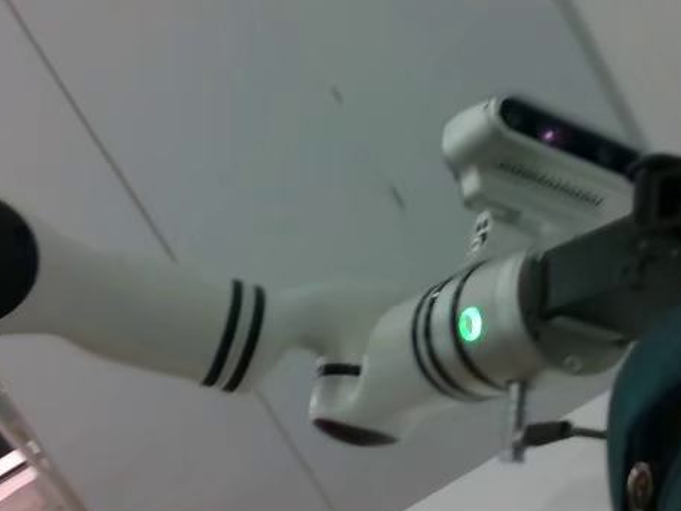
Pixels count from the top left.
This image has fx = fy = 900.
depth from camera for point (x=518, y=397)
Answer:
That's 33.0 cm.
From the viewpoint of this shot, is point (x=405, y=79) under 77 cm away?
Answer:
No.
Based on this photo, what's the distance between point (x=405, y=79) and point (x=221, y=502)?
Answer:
My estimate is 67.8 cm.
